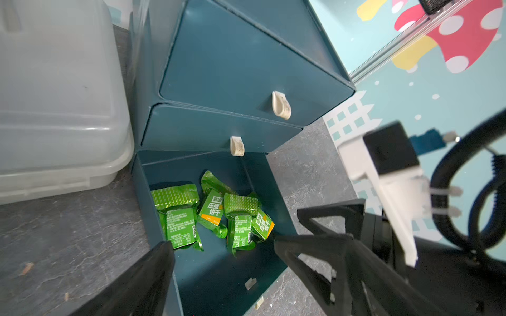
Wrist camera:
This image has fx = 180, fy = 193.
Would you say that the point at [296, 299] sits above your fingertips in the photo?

No.

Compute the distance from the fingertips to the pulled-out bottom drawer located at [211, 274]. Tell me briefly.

It measures 186 millimeters.

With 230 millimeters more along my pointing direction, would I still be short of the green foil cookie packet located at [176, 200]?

No.

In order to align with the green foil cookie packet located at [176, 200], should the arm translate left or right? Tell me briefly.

Left.

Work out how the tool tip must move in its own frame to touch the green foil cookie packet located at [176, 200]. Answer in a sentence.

It's 106 millimeters to the left, 72 millimeters down and 124 millimeters forward in the gripper's frame.

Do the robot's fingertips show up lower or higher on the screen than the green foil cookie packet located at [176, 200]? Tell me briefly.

In the image, the robot's fingertips appear lower than the green foil cookie packet located at [176, 200].

